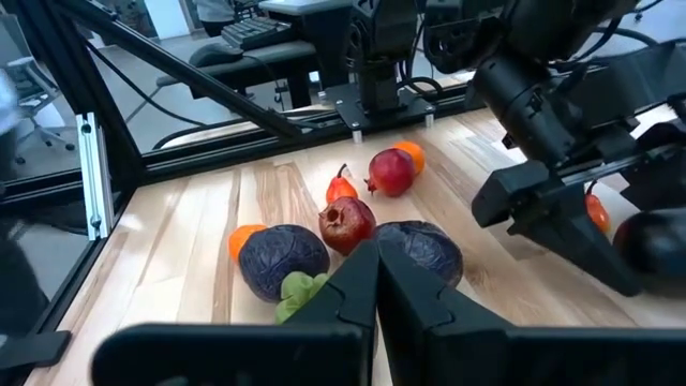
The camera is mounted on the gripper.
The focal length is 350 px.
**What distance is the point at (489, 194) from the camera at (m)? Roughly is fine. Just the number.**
0.23

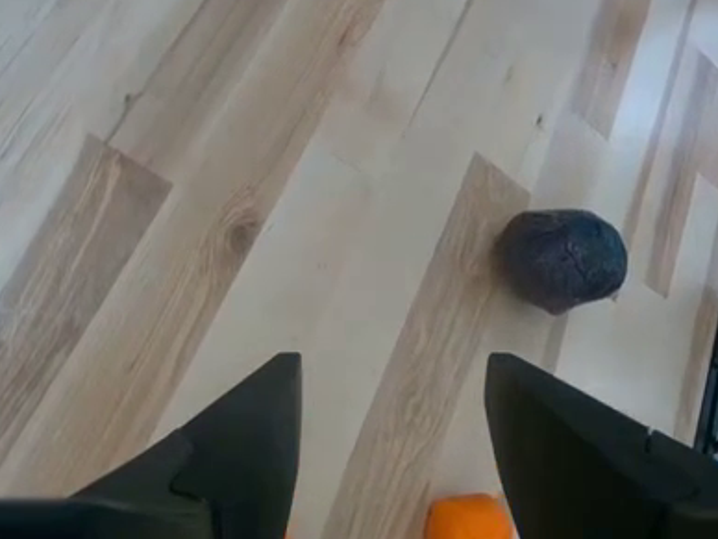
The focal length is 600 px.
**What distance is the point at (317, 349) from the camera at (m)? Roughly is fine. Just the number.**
0.28

